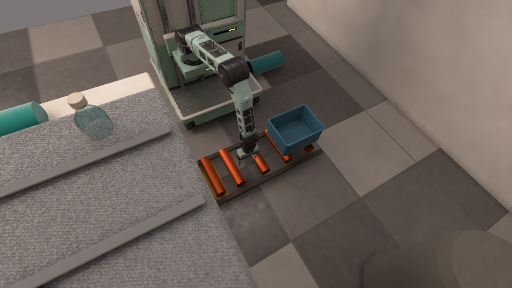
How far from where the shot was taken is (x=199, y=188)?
0.540 metres

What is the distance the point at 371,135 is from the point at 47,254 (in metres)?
1.762

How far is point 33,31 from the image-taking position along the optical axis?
6.832 ft

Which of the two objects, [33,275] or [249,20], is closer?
[33,275]

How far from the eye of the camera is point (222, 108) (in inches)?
63.36

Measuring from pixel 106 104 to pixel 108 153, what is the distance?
16.1 cm

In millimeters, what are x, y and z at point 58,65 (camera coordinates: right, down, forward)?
(-1494, -594, 1896)

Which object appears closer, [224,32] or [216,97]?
[224,32]

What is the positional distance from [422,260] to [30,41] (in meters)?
2.921

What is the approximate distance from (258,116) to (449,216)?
1.305 m

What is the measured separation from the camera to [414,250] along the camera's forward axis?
0.946 m

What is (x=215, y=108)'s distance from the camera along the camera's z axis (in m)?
1.575

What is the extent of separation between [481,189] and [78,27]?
325.3 cm

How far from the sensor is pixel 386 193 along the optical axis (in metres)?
1.513

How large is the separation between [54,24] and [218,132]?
1.819 meters

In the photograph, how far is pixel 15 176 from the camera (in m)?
0.528

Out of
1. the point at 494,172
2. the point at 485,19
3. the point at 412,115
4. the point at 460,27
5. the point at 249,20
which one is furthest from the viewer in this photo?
the point at 249,20

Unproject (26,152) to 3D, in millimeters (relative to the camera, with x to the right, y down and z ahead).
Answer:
(-511, 19, 558)

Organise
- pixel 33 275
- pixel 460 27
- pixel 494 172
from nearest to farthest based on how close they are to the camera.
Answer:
pixel 33 275 < pixel 460 27 < pixel 494 172

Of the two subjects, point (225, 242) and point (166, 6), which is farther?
point (166, 6)

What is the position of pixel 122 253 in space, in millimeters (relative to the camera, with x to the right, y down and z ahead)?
(-247, 203, 464)

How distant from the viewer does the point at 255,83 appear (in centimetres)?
170.8

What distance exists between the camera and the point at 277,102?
1.843 meters
